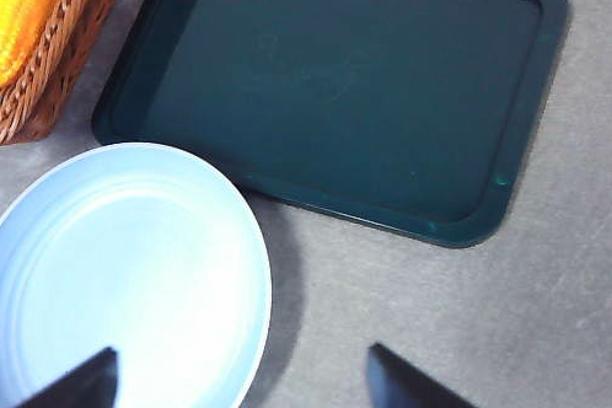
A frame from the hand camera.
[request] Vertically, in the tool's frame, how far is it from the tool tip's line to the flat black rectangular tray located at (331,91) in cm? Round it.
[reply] up 3 centimetres
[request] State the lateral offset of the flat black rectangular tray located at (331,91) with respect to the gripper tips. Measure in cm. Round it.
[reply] right 5 centimetres
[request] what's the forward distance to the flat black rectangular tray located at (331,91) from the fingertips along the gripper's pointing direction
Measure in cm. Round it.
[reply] 24 centimetres
